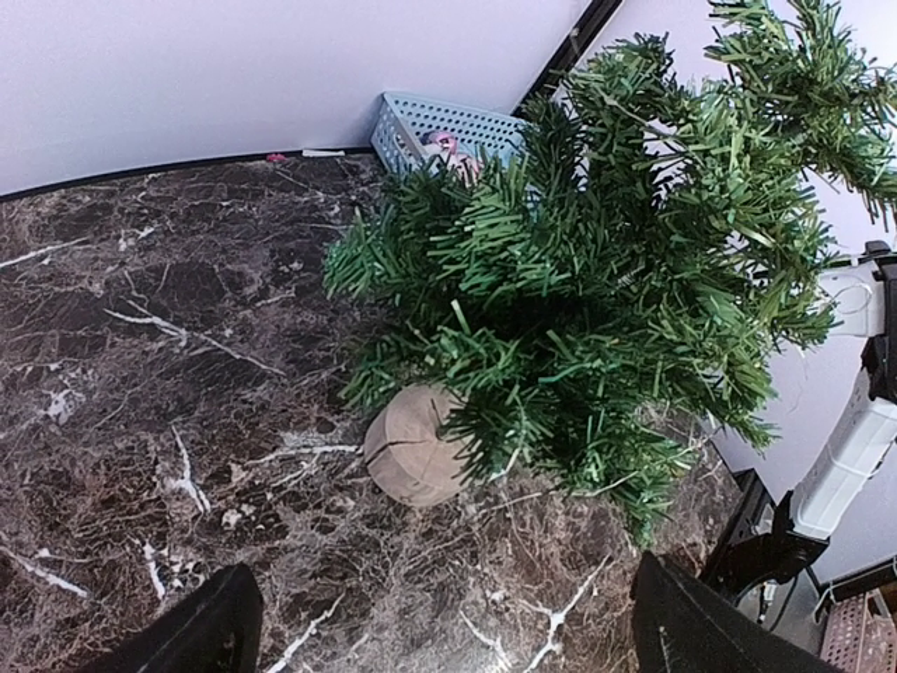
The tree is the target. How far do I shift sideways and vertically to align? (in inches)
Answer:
right 2.6 inches / up 1.5 inches
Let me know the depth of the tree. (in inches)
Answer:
about 6.9 inches
